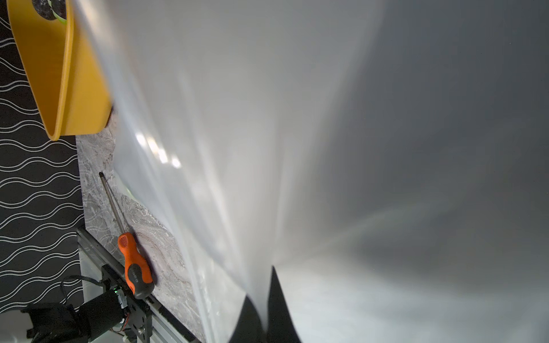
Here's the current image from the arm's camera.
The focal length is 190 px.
Prompt: I need the actual distance from point x=63, y=209 to point x=124, y=225, not the on-screen one. (in cm) Answer in a sentence.
Response: distance from point x=63, y=209 to point x=124, y=225 is roughly 31.9 cm

Prompt: Is it the case that point x=81, y=63 lies farther from the camera than point x=434, y=331? Reply YES or NO.
Response: YES.

Prompt: I want to know how far point x=131, y=279 is from the camera. (in cm) Answer in a sentence.
Response: Relative to the camera, point x=131, y=279 sits at a depth of 30.4 cm.

